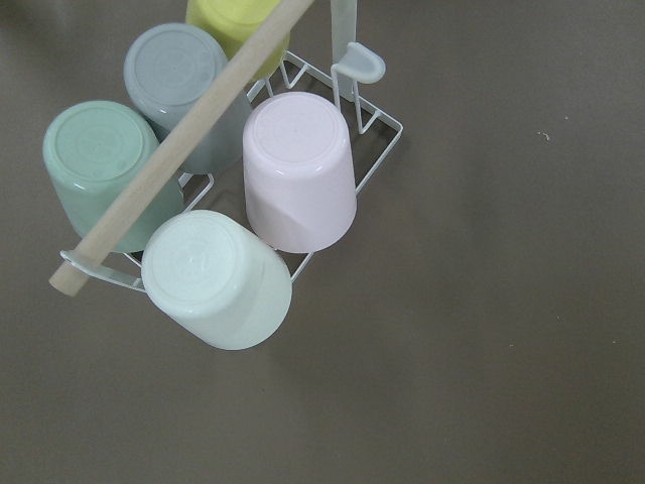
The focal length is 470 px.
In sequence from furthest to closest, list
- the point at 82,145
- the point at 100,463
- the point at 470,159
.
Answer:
the point at 470,159 > the point at 100,463 > the point at 82,145

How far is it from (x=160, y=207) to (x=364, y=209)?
0.181 m

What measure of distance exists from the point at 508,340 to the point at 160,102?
1.017ft

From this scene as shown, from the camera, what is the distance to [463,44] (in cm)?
43.0

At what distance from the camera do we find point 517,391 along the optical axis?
0.371 metres

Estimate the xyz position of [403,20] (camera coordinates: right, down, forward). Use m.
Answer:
(0.075, -0.208, 0.435)

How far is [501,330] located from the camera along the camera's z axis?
381 millimetres

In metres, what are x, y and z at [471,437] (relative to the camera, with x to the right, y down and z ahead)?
(0.115, 0.150, 0.365)

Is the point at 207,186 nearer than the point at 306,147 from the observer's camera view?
No

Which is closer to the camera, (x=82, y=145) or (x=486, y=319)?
(x=82, y=145)

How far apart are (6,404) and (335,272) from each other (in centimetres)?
28.2

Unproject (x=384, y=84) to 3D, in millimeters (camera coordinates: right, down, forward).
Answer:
(55, -145, 423)

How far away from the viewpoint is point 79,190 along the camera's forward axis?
0.237 meters

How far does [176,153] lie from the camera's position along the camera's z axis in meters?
0.231

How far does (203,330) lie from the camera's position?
248 millimetres

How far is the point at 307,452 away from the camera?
363 mm

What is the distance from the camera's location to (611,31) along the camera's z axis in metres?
0.433

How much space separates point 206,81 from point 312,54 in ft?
0.667

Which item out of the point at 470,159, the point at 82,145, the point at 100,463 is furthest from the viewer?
the point at 470,159

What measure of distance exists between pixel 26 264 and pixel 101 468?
177 millimetres

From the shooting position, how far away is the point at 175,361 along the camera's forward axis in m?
0.376

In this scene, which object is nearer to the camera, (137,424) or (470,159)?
(137,424)

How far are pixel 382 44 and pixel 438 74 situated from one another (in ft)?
0.191
